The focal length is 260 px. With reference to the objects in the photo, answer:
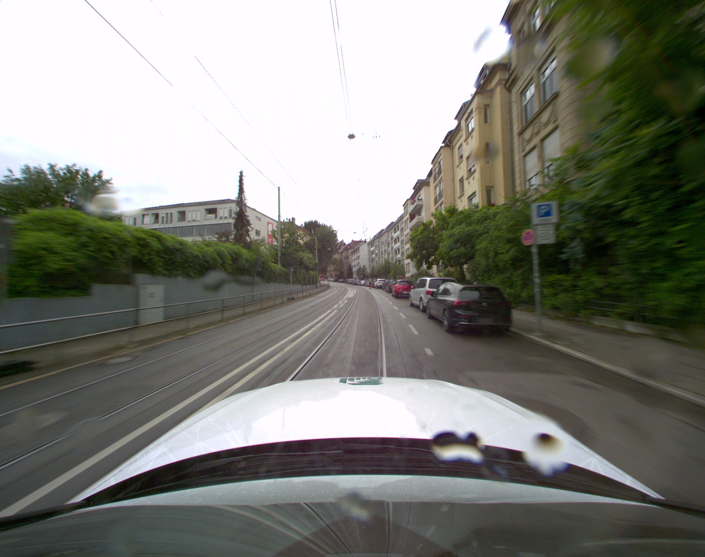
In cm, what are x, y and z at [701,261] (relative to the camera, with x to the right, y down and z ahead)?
(648, -28, 496)

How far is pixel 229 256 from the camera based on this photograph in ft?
52.1

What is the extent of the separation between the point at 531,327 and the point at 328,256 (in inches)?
2912

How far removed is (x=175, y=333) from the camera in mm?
8081

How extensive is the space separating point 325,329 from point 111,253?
761cm

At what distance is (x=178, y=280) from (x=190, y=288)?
2.74 ft

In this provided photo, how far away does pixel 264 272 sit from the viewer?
20.9 m

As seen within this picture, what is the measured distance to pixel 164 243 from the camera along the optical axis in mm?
10771

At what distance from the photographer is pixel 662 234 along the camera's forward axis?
5754 mm

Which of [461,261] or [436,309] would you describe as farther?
[461,261]

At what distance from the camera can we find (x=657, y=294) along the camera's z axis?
18.8 feet

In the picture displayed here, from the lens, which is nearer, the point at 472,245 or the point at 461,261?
the point at 472,245

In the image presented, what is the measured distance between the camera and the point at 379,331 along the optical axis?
7.47 m

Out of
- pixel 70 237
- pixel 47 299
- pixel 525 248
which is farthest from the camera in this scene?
pixel 525 248

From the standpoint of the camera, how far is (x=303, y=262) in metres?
34.7

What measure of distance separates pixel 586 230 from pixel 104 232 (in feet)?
47.5

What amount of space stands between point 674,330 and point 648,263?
1534mm

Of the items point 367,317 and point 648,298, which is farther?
point 367,317

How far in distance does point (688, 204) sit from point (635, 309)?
2699 mm

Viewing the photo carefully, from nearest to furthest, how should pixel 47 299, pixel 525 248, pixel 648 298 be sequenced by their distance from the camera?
pixel 648 298 → pixel 47 299 → pixel 525 248

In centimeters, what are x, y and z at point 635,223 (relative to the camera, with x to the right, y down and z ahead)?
(708, -133, 672)

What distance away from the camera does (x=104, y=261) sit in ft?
28.5

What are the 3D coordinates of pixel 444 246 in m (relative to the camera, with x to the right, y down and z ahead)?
(5.40, -1.87, 16.39)
